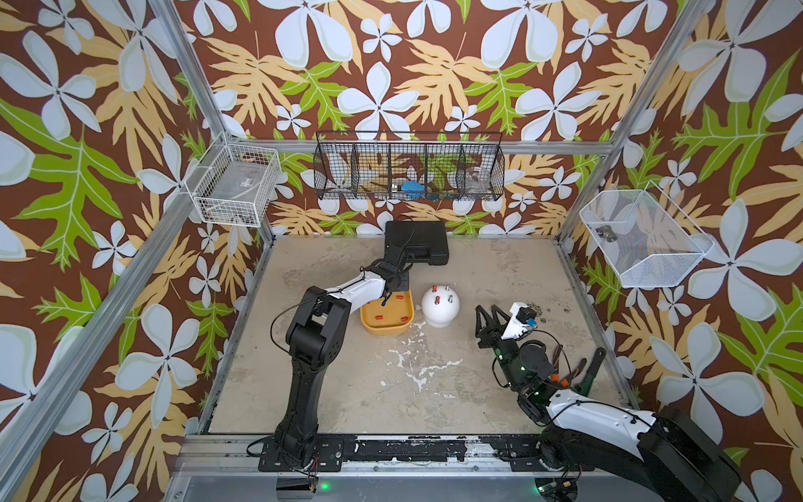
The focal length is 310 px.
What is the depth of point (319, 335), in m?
0.567
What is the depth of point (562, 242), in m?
1.261
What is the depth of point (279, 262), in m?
1.156
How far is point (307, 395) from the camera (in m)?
0.603
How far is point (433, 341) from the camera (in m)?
0.951
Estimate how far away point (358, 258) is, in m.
1.158
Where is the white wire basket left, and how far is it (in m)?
(243, 192), 0.834 m
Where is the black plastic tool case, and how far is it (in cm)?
(404, 240), 115.8 cm
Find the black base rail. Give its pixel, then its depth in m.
(329, 453), 0.755 m
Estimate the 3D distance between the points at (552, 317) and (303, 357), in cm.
80.2
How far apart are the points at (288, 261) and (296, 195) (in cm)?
24.7
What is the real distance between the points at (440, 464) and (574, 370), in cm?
46.2
